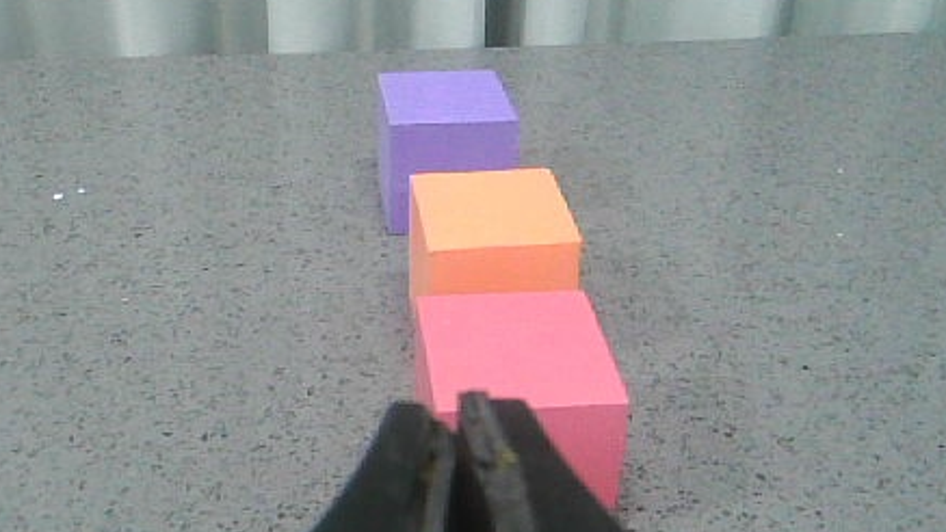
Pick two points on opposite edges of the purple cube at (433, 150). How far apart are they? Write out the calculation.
Real size ≈ 6.6 cm
Edges: (379, 152), (517, 149)
Size in the image = √((517 - 379)² + (152 - 149)²) = 138 px
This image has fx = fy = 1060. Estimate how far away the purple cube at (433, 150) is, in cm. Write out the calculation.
Distance = focal length · real size / size in the image = 1060 · 6.6 / 138 = 50.7 cm
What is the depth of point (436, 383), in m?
0.329
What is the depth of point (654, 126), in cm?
63.0
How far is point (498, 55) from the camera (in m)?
0.717
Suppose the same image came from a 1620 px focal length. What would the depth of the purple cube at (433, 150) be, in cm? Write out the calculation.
Distance = focal length · real size / size in the image = 1620 · 6.6 / 138 = 77.5 cm
